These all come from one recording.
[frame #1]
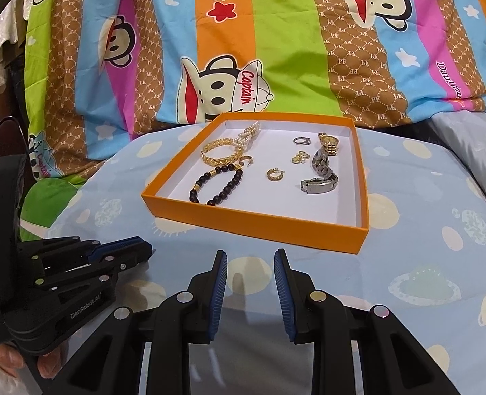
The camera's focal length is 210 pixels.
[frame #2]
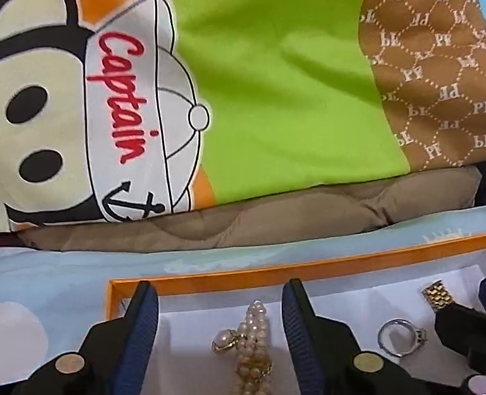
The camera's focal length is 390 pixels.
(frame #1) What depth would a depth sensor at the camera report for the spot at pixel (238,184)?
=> About 234 mm.
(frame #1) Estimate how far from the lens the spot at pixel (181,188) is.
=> About 246 mm.
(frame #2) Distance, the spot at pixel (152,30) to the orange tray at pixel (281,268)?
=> About 160 mm.
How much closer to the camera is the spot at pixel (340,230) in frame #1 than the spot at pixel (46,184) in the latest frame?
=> 73 mm.
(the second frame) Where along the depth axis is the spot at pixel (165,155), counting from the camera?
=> About 242 mm.
